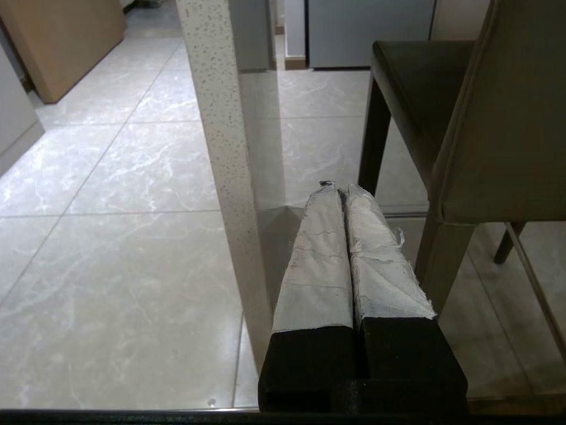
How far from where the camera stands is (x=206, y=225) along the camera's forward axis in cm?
117.1

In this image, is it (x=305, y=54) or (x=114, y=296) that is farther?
(x=305, y=54)

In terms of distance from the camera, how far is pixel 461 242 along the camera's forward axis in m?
0.381

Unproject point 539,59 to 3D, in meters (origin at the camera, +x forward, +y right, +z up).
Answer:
(0.248, 0.174, 0.104)

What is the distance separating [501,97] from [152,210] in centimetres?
112.3

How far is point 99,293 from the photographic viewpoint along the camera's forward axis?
992 millimetres

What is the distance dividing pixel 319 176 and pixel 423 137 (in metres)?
0.917

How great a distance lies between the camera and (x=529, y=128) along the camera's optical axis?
11.14 inches

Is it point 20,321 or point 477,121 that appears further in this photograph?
point 20,321

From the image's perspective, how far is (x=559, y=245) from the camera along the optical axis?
3.366ft

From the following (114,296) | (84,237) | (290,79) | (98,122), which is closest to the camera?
(114,296)

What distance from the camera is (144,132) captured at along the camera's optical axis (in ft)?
5.343

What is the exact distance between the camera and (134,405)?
78.0 centimetres

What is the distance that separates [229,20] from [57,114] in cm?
179.6

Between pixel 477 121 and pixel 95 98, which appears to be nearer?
pixel 477 121

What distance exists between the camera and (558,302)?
89.0 cm

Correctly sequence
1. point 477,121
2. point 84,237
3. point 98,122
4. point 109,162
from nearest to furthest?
point 477,121 < point 84,237 < point 109,162 < point 98,122

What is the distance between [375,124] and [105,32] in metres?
2.244

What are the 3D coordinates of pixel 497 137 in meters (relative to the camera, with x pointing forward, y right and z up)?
(0.290, 0.169, 0.059)

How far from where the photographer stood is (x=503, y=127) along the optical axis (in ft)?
0.930

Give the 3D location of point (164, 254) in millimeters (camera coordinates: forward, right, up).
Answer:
(1087, -328, -117)

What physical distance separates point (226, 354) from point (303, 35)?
1.690 m

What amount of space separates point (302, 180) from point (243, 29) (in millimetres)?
961
